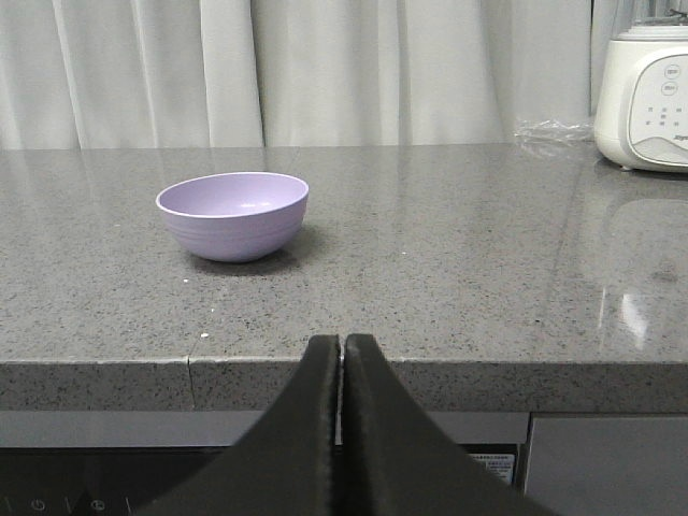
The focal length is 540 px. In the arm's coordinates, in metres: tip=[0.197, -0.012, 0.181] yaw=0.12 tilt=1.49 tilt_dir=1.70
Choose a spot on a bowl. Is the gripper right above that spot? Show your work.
Bowl: at (238, 217)
Where the gripper would land: below the image
Offset right in the image ≈ -0.082 m
Offset up in the image ≈ 0.290 m
Image right, in the arm's axes = (cos(yaw), sin(yaw)) = (cos(0.12), sin(0.12)) = (0.993, 0.120)
Image up, in the arm's axes = (-sin(yaw), cos(yaw)) = (-0.120, 0.993)
Move = offset right * image right + offset up * image up = -0.082 * (0.993, 0.120) + 0.290 * (-0.120, 0.993) = (-0.116, 0.278) m
Target = tip + move = (0.197, -0.012) + (-0.116, 0.278) = (0.081, 0.266) m
Length of the move = sqrt((-0.116)^2 + 0.278^2) = 0.301 m
Lined up (within 0.02 m)? 0.301 >= 0.02, so no
